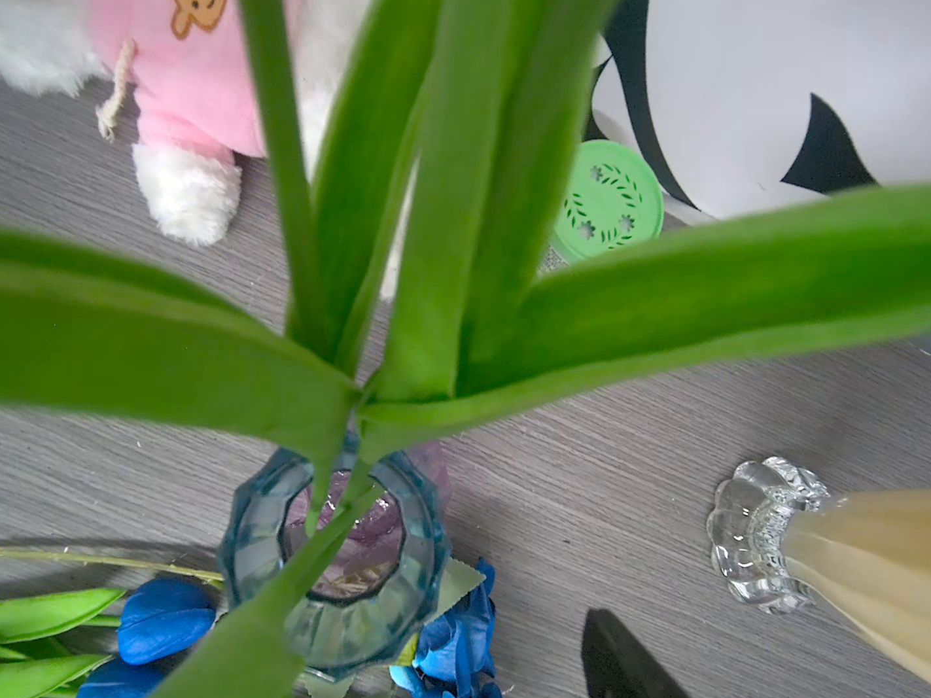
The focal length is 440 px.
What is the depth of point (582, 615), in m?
0.270
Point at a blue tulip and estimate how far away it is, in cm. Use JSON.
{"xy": [171, 614], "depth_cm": 22.2}
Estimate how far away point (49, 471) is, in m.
0.241
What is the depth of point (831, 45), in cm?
20.4
